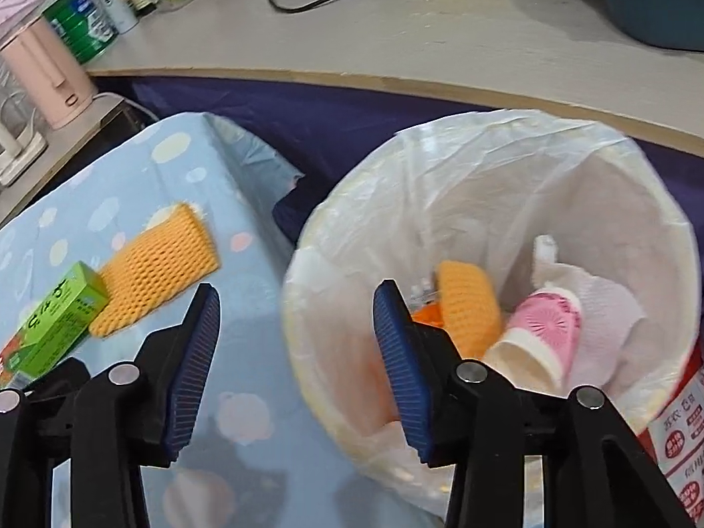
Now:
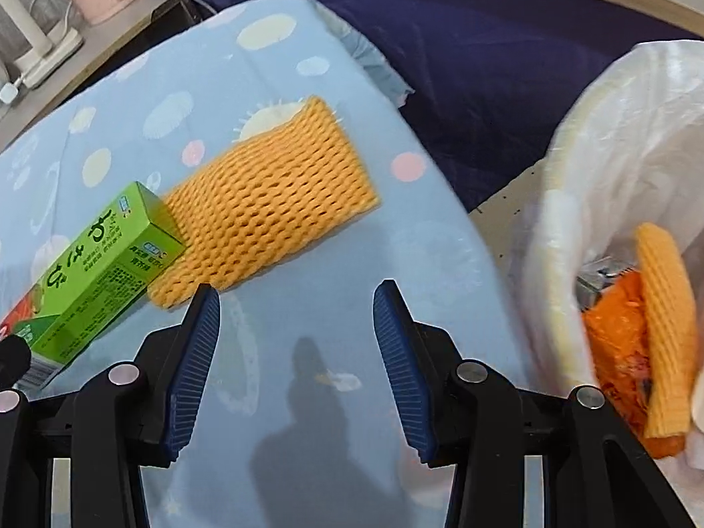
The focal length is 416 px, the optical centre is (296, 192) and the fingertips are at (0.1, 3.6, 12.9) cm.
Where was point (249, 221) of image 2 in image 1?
[142, 281]
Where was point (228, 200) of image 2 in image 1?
[131, 269]
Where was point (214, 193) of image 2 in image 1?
[124, 266]
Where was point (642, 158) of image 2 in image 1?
[425, 213]
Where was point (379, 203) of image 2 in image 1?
[219, 266]
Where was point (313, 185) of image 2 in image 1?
[177, 258]
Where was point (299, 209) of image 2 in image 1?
[169, 273]
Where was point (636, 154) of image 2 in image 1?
[416, 212]
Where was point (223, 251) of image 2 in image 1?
[129, 301]
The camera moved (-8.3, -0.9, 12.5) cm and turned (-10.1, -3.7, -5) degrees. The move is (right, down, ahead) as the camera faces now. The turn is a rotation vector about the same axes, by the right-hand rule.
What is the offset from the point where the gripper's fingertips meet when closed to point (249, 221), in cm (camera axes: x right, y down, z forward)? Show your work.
Same point in image 1: (142, 281)
Lens distortion: too large to triangulate
Depth ≈ 19.9 cm
Right of the camera = (x − centre x) × depth / focal length = (249 − 296) × 19.9 / 416 = -2.2 cm
Down from the camera = (y − centre y) × depth / focal length = (221 − 192) × 19.9 / 416 = 1.4 cm
From the fingertips = (right, down, depth) − fingertips = (-2.2, 1.4, 19.9) − (0.1, 3.6, 12.9) = (-2.3, -2.2, 7.0) cm
Between the fingers? no
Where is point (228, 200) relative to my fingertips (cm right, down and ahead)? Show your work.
Same point in image 1: (131, 269)
Lens distortion: too large to triangulate
Depth ≈ 20.5 cm
Right of the camera = (x − centre x) × depth / focal length = (228 − 296) × 20.5 / 416 = -3.4 cm
Down from the camera = (y − centre y) × depth / focal length = (200 − 192) × 20.5 / 416 = 0.4 cm
From the fingertips = (right, down, depth) − fingertips = (-3.4, 0.4, 20.5) − (0.1, 3.6, 12.9) = (-3.5, -3.2, 7.6) cm
Between the fingers? no
